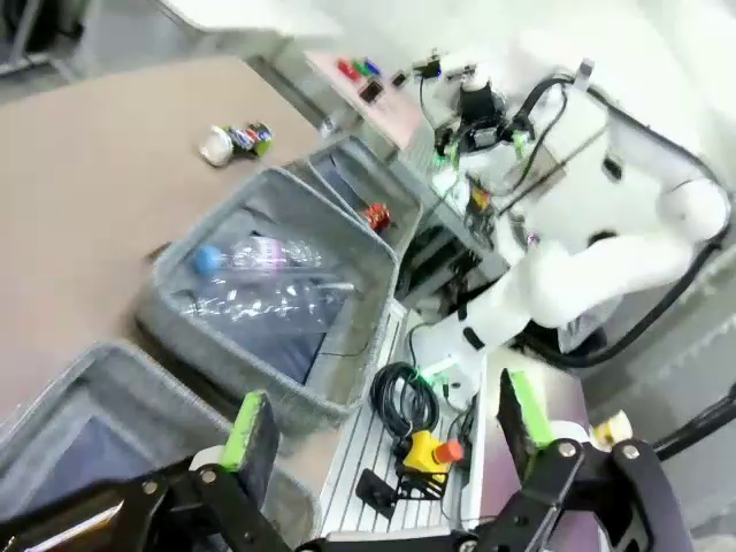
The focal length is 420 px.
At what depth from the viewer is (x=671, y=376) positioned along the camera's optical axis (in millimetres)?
2327

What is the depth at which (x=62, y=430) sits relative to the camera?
24.8 cm

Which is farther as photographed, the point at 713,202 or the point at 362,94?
the point at 362,94

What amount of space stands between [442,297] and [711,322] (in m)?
2.024

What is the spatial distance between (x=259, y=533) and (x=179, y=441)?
10.75 inches

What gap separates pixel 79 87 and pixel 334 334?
51.2cm

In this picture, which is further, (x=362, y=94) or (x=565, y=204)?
(x=565, y=204)

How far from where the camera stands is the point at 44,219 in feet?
1.087

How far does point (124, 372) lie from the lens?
27.0cm

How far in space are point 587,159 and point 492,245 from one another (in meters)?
1.504

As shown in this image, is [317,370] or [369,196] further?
[369,196]

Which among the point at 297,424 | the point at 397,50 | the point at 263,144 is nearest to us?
the point at 297,424

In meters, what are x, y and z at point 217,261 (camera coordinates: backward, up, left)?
(-0.440, 0.023, 0.166)

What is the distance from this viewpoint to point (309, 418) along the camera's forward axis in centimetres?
35.3

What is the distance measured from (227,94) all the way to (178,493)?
0.793m

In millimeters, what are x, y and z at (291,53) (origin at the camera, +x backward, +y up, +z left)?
(-2887, 1789, 599)

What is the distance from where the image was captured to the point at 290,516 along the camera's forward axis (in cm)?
31.5

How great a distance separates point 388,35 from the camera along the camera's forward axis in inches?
107.41

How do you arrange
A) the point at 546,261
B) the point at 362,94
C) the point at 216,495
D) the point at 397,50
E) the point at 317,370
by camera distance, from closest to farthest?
the point at 216,495 < the point at 317,370 < the point at 546,261 < the point at 362,94 < the point at 397,50

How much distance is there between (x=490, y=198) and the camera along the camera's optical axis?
2.328 metres

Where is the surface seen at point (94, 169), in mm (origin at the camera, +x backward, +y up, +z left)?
(-412, 135, 328)

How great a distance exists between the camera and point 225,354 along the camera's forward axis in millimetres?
325

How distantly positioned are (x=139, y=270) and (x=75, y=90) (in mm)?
314
